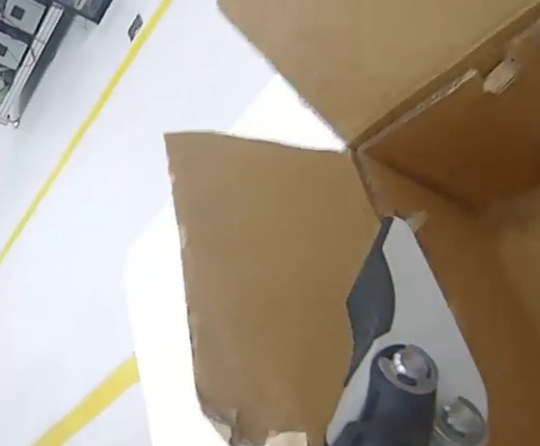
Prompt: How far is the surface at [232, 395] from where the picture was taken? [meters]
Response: 0.22 m

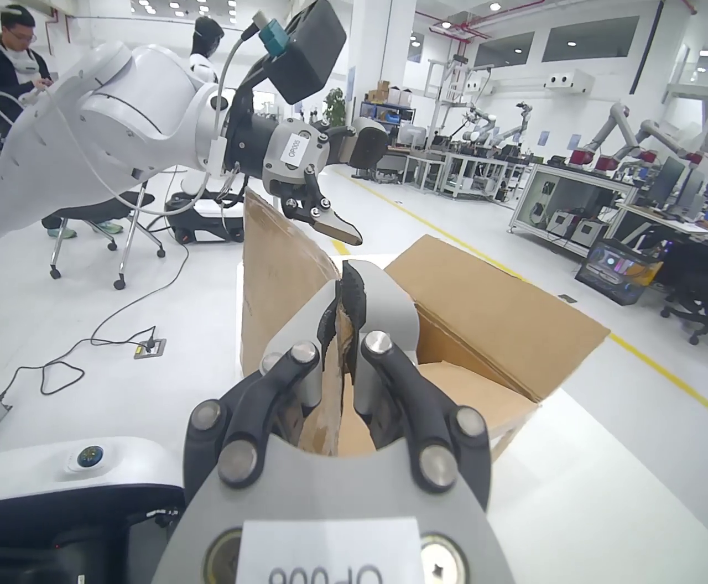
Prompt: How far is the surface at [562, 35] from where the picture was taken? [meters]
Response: 4.44 m

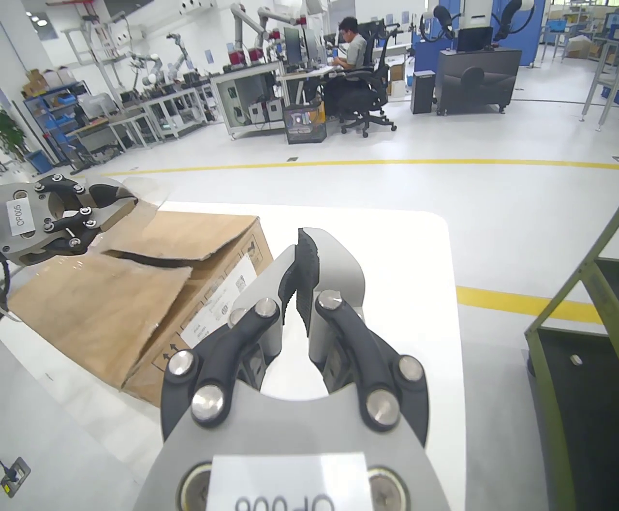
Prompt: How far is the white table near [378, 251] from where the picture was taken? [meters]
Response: 0.46 m

